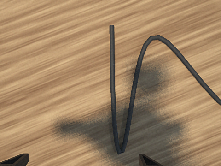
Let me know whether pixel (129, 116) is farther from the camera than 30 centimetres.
no
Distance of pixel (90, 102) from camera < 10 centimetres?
no
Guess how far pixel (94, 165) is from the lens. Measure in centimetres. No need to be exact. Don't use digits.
twenty-one centimetres
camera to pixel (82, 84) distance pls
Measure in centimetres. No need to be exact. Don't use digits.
twenty centimetres
